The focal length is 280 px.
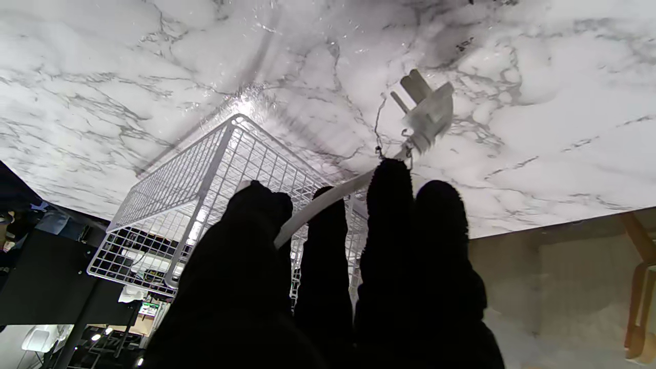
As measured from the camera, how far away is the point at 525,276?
1.851ft

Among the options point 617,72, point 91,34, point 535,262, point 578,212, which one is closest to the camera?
point 617,72

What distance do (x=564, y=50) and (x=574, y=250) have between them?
1.748ft

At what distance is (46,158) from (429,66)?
2.005 ft

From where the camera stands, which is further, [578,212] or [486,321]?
[486,321]

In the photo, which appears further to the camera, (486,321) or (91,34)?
(486,321)

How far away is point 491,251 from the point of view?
2.173 feet

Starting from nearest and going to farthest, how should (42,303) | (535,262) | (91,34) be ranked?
(91,34) < (535,262) < (42,303)

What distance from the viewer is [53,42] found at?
8.93 inches

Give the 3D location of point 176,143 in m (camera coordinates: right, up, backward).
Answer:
(-0.175, 0.063, -0.336)

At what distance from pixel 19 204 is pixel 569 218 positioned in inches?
89.31

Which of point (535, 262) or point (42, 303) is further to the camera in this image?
point (42, 303)

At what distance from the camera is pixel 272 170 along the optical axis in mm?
331

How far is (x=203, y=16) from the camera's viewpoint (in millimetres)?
182

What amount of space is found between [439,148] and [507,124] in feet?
0.182

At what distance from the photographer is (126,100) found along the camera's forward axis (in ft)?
0.916

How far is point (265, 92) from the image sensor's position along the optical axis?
0.233 m

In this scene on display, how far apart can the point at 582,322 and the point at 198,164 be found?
0.615 meters

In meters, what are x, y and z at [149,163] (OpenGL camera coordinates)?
(-0.248, 0.046, -0.402)

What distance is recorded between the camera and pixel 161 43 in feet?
0.683

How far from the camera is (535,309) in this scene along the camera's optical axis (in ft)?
1.682

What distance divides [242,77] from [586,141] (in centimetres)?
27.2

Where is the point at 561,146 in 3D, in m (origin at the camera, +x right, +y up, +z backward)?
(0.191, 0.040, -0.221)
